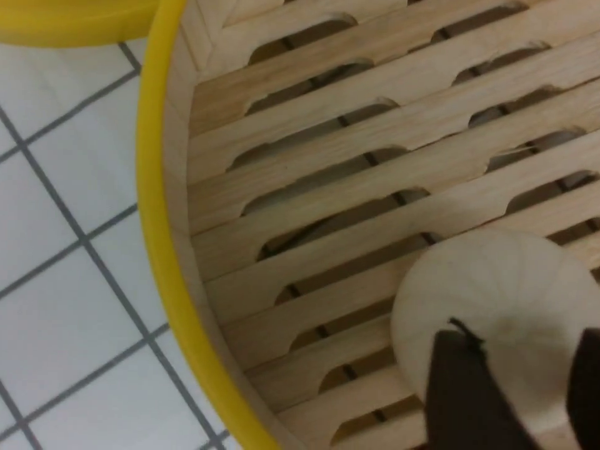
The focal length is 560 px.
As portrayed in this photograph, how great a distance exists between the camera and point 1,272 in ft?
0.622

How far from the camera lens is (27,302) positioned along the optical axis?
0.188 metres

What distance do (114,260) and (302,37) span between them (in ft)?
0.312

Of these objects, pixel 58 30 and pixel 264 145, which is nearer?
pixel 264 145

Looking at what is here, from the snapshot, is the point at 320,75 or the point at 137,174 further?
the point at 320,75

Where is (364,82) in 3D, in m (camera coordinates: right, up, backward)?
(0.019, 0.042, -0.167)

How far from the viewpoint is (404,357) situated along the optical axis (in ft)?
0.441

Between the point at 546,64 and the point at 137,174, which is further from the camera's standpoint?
the point at 546,64

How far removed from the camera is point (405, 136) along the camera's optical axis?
0.165 m

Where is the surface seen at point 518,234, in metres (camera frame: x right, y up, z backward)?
(0.051, -0.002, -0.133)

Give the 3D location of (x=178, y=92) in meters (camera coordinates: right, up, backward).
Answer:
(-0.031, 0.033, -0.142)

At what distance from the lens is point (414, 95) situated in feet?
0.548

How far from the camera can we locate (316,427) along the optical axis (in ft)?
0.483

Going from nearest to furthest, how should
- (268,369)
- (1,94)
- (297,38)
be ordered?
(268,369)
(297,38)
(1,94)

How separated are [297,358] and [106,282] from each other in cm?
7.7

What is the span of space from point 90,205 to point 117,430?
0.246ft

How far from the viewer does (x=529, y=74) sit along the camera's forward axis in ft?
0.554

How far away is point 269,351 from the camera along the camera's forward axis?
0.497 feet

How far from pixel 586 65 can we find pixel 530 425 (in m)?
0.110

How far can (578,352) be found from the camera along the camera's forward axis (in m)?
0.109

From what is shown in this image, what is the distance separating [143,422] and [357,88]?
0.126 meters

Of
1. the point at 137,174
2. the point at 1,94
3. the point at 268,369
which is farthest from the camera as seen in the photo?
the point at 1,94

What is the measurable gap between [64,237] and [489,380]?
5.86 inches
